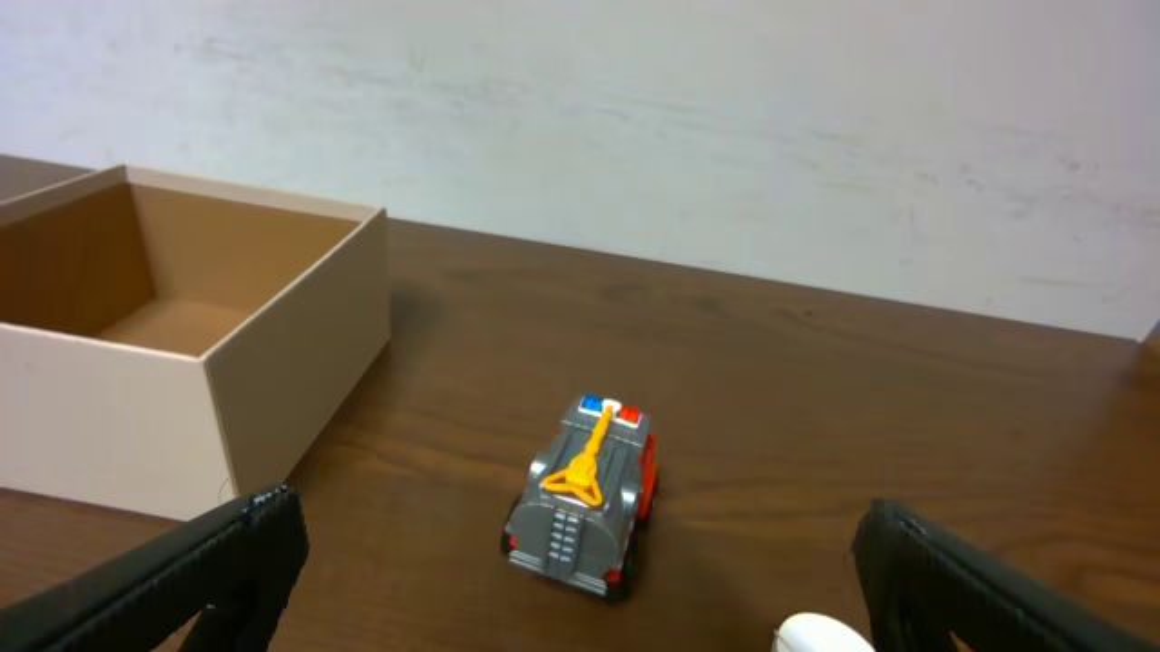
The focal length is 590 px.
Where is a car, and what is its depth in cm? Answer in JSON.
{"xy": [584, 493], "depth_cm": 23.6}
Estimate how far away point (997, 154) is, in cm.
51.3
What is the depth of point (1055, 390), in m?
0.488
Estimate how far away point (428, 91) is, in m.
0.552
